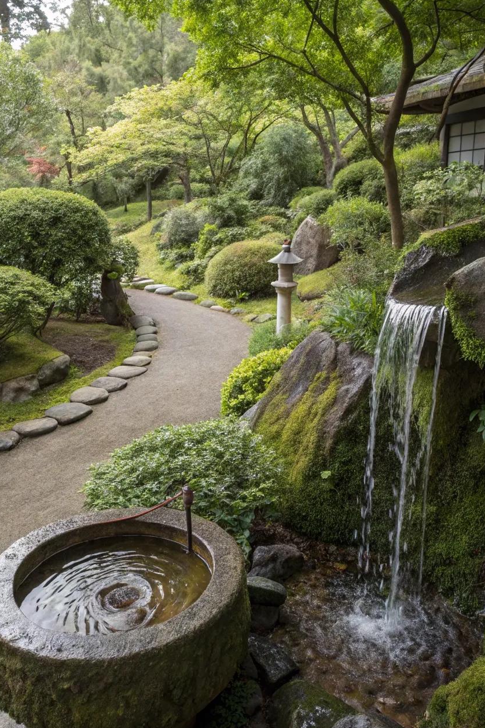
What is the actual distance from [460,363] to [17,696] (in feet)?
11.9

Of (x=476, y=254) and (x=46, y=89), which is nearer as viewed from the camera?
(x=476, y=254)

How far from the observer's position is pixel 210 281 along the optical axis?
14358mm

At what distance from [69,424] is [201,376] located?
250cm

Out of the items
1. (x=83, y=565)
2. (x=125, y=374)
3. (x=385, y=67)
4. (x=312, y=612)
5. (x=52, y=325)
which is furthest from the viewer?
(x=385, y=67)

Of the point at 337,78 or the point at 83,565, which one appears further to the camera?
the point at 337,78

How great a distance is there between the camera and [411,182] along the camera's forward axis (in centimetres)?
1259

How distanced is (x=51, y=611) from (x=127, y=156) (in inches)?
719

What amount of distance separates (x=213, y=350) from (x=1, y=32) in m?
17.8

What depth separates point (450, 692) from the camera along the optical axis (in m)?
2.58

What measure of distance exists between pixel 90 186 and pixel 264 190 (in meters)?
12.7

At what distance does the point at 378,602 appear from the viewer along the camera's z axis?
4150 mm

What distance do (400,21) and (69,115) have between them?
18818 millimetres

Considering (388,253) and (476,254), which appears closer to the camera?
(476,254)

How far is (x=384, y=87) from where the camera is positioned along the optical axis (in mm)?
18001

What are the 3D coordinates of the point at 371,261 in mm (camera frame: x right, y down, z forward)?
(2058, -1623, 8401)

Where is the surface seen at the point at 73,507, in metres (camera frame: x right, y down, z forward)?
(-1.77, 1.50, 5.37)

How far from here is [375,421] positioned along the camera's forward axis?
15.3 feet

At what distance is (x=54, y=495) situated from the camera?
18.4ft

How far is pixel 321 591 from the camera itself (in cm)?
418

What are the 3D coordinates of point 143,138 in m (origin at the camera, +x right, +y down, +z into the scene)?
(-3.48, -7.90, 18.45)

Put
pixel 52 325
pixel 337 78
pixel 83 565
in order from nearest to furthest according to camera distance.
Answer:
pixel 83 565 < pixel 337 78 < pixel 52 325

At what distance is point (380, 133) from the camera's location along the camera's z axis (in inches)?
610
